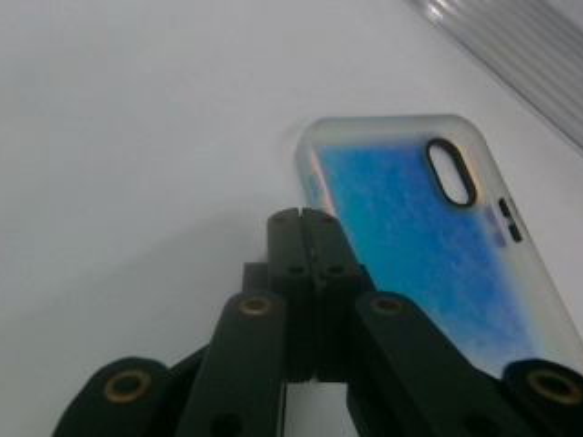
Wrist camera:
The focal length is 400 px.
Operator: How far off is the case at x=430, y=246 from whoever took this picture, in cm?
Robot: 13.7 centimeters
Operator: How far do you reckon the spot at pixel x=57, y=277 is from the case at x=430, y=246, in cm?
Robot: 11.3 centimeters
Operator: Hey, which is nearer the camera, the spot at pixel x=102, y=104 or the spot at pixel x=57, y=277?
Robot: the spot at pixel x=57, y=277
Operator: For this image, determine the depth of the spot at pixel x=99, y=152. Report lengths in cm.
Robot: 11.0 centimeters
